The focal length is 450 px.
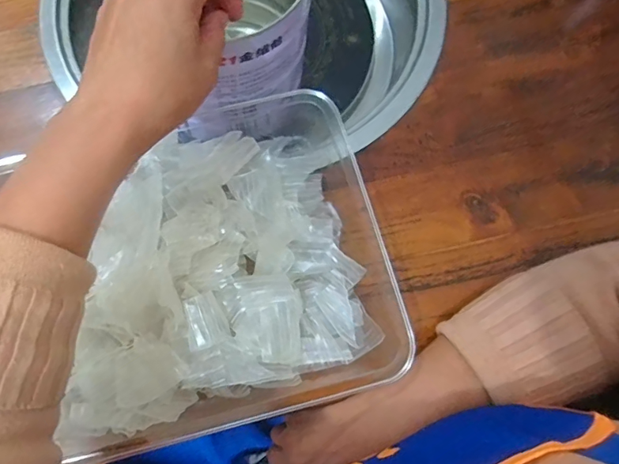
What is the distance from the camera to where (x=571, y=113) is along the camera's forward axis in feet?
1.49

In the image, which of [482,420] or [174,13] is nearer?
[174,13]

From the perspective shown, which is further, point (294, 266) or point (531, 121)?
point (531, 121)

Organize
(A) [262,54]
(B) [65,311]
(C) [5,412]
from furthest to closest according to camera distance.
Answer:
(A) [262,54], (B) [65,311], (C) [5,412]

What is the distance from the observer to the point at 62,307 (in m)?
0.20

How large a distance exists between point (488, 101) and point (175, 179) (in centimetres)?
29.7

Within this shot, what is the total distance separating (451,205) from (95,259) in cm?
29.6

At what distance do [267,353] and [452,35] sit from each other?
355 mm

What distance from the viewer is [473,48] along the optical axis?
463 millimetres

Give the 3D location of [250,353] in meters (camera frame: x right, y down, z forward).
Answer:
(-0.043, 0.087, 0.315)

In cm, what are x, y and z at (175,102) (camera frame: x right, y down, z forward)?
(-7.1, -6.7, 23.4)

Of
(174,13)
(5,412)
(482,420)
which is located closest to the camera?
(5,412)

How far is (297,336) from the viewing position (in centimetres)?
33.0

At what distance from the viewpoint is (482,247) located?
40.0 centimetres

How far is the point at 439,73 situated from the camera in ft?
1.48

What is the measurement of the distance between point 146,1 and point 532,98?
1.196 feet

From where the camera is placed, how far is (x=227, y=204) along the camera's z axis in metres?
0.34

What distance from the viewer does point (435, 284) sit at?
15.24 inches

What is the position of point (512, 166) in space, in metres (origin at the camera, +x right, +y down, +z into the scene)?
(0.179, -0.057, 0.428)

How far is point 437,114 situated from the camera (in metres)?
0.43

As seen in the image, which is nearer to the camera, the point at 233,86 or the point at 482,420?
the point at 482,420

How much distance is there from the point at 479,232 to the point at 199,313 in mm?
248

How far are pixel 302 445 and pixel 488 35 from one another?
1.365ft
